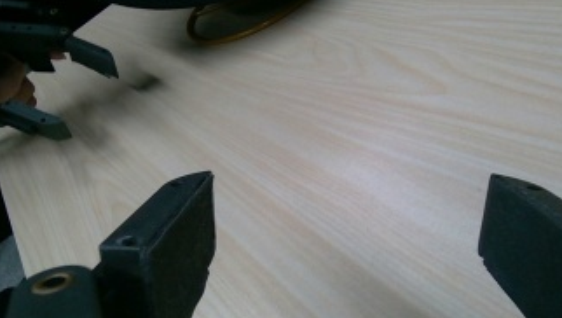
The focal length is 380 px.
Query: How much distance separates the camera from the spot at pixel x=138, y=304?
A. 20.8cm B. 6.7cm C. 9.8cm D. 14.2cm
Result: B
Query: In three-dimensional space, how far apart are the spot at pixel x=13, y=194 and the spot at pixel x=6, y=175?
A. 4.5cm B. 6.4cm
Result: A
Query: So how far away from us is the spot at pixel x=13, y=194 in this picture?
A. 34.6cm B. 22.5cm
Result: A
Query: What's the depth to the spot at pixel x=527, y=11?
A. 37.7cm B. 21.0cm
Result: B
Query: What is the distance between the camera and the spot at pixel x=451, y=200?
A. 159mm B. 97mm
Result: A
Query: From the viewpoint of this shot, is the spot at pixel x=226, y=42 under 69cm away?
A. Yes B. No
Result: A
